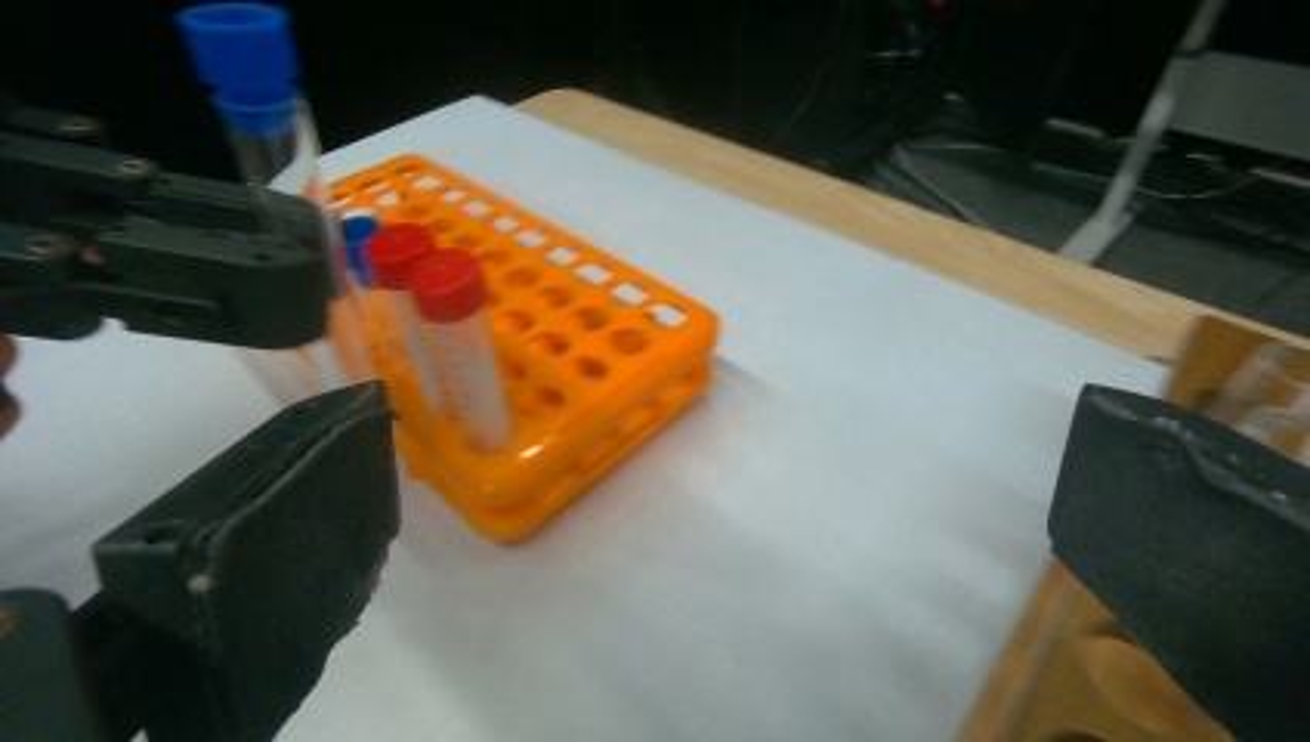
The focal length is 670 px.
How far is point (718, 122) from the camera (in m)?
1.596
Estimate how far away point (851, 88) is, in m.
1.512
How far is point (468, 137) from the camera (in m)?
0.528
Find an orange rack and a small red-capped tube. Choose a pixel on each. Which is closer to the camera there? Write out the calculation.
Orange rack: at (604, 335), depth ≈ 27.1 cm
Small red-capped tube: at (449, 285), depth ≈ 17.7 cm
Depths: 17.7 < 27.1
Closer to the camera: small red-capped tube
